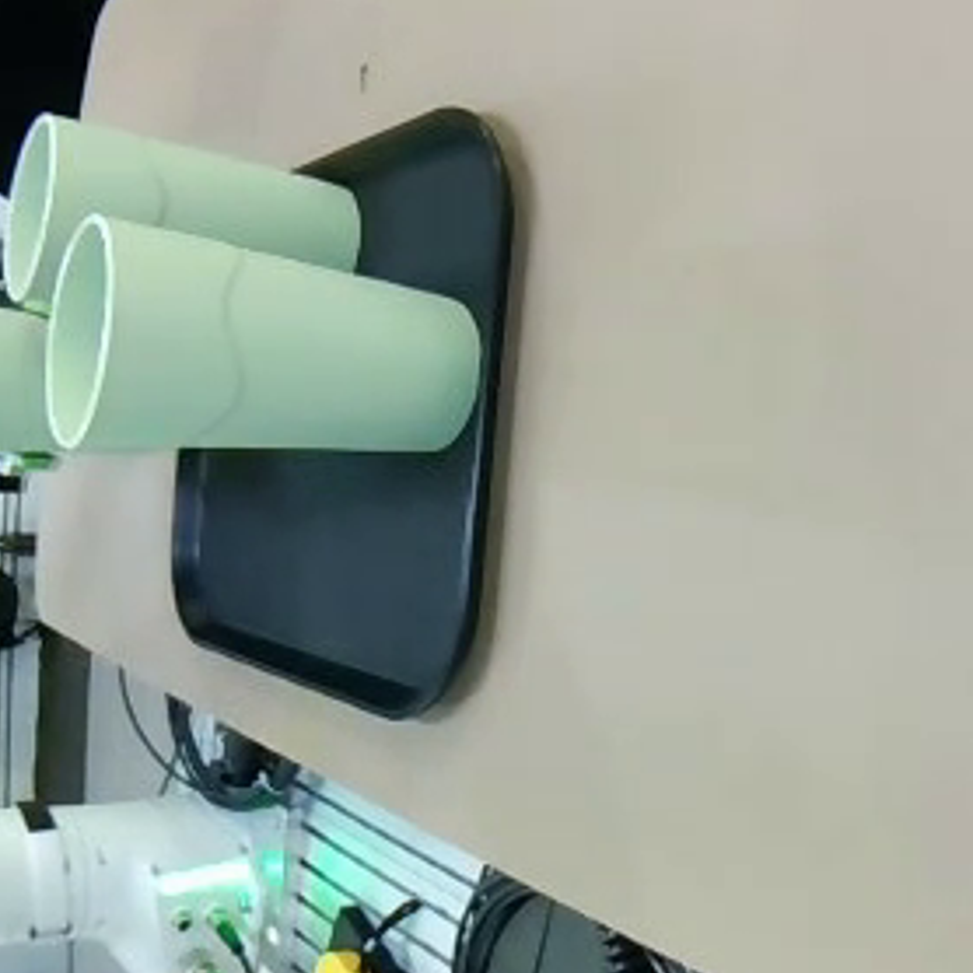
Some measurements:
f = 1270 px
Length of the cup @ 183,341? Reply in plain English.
Best guess, 17.3 centimeters.
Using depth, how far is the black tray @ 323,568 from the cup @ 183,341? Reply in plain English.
approx 21.0 centimeters
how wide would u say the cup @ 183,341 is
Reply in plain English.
The cup @ 183,341: about 7.2 centimeters.
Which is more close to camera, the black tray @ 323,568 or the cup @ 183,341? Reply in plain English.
the cup
